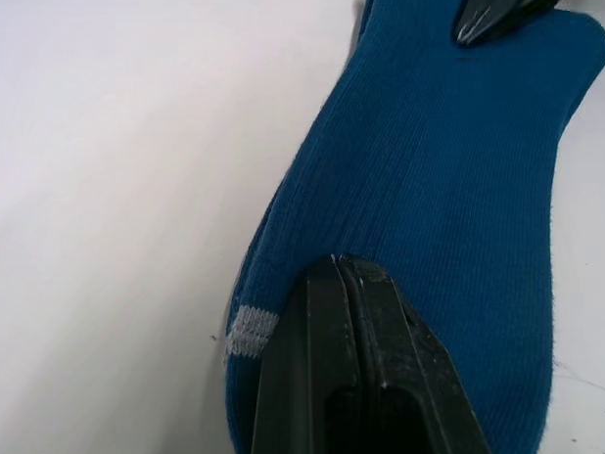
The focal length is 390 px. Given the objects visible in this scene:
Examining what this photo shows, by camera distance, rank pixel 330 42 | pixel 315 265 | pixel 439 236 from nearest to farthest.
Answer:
1. pixel 315 265
2. pixel 439 236
3. pixel 330 42

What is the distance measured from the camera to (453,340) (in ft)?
0.302

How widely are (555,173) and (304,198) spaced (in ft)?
0.303

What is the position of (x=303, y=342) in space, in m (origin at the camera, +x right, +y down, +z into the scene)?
(0.000, 0.019, 0.062)

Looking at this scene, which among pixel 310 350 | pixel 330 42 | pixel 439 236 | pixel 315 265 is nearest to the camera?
pixel 310 350

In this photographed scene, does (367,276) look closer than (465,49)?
Yes

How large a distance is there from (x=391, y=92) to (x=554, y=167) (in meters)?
0.060

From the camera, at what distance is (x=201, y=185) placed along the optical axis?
0.382 feet

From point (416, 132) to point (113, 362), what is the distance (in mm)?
105

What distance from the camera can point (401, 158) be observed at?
114mm

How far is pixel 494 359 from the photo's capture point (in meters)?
0.087

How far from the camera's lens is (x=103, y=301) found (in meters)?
0.098

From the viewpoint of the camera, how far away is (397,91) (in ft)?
0.394

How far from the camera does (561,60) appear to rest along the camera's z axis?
0.144 meters

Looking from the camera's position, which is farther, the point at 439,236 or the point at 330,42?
the point at 330,42

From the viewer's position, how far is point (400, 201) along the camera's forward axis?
4.30 inches

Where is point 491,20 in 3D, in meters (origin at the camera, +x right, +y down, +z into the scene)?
(0.071, -0.078, 0.144)

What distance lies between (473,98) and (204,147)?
0.302 feet

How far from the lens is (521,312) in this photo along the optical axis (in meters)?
0.095

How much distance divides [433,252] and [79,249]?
9.6 centimetres

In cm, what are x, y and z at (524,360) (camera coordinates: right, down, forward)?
(5.2, 3.1, 8.9)

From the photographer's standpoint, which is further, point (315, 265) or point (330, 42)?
point (330, 42)

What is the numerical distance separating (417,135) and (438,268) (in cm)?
4.3
